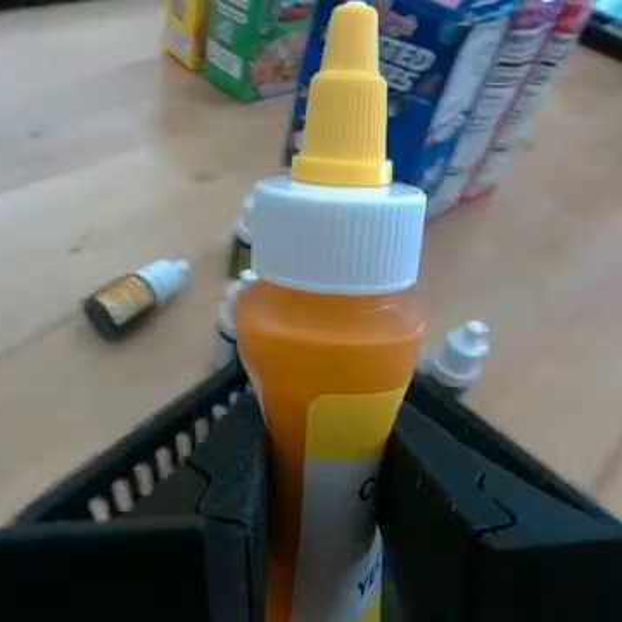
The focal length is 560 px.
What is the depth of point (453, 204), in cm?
32.4
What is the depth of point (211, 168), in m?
0.318
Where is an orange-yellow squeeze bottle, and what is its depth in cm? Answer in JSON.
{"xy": [330, 322], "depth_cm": 7.7}
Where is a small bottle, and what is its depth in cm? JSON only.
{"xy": [128, 299], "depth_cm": 21.9}
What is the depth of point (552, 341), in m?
0.269
